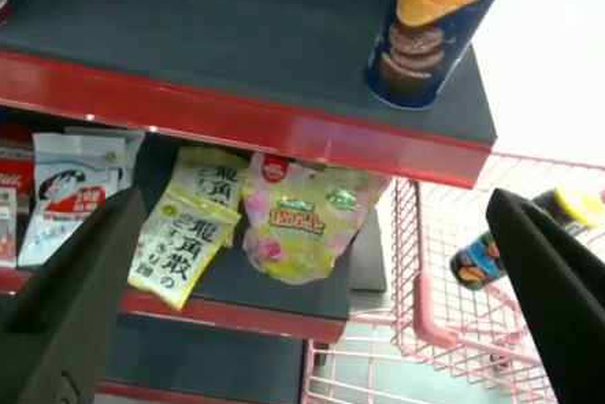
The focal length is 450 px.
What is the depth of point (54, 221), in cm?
68.6
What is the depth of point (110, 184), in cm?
72.0
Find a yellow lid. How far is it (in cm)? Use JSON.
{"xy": [579, 203], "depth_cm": 53.4}
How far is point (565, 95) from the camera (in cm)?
224.2
